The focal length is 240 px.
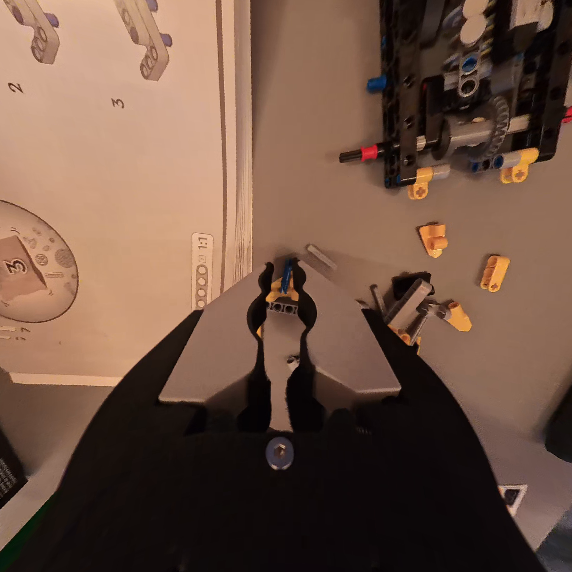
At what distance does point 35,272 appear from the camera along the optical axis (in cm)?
16.1

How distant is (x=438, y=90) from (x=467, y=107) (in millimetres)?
19

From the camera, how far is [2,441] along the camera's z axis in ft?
0.676

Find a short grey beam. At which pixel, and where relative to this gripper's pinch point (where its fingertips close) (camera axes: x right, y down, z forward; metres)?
[281,308], offset (-0.003, 0.030, 0.012)

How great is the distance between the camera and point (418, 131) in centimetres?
12.5

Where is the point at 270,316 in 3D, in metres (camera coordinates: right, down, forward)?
(-0.011, 0.022, 0.174)

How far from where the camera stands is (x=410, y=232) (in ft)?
0.506

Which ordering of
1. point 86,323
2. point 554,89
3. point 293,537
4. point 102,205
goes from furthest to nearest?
point 86,323 > point 102,205 > point 554,89 > point 293,537

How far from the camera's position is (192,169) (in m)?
0.134

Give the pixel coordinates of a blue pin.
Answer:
(287, 275)

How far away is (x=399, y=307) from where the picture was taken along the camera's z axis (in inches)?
6.20

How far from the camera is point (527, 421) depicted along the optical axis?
20.4cm

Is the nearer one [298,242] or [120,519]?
[120,519]

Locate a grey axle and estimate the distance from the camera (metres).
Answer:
(321, 261), 0.161 metres

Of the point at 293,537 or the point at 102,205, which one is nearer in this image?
the point at 293,537

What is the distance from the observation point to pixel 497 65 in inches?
4.03

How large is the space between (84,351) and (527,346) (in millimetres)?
334

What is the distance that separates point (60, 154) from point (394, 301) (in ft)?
0.712

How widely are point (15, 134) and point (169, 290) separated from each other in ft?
0.354

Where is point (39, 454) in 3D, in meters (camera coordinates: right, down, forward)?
(-0.225, 0.153, 0.218)

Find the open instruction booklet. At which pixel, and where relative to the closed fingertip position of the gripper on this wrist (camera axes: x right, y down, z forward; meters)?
(124,185), offset (-0.095, -0.044, -0.012)
